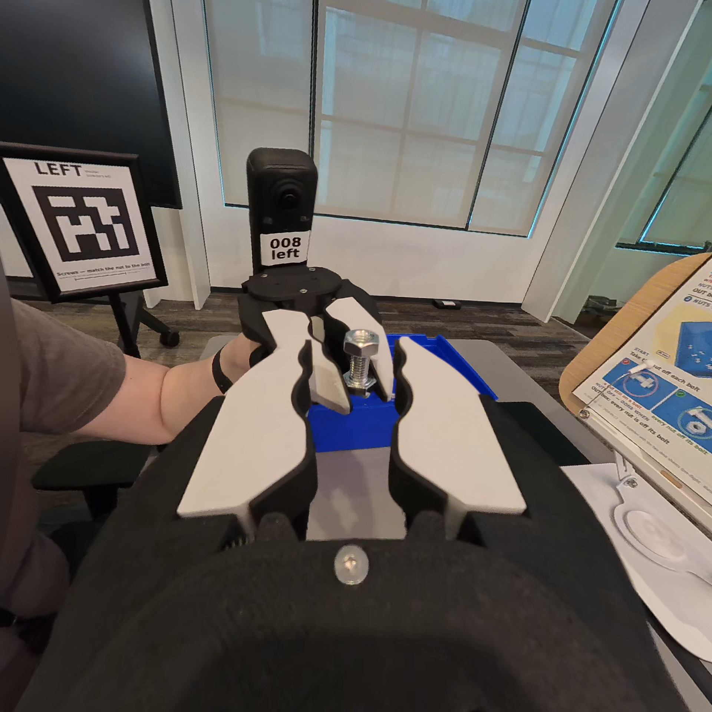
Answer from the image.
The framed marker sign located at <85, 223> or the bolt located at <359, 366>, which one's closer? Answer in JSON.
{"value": "bolt"}
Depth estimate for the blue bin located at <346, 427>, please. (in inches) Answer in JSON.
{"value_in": 17.1}
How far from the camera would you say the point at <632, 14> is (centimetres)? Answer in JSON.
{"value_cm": 225.6}
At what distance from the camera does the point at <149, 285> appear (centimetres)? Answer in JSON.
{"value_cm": 81.9}
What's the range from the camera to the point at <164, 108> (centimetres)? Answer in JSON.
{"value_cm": 103.9}
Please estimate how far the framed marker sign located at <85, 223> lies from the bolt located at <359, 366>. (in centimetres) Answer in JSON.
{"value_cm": 85.6}
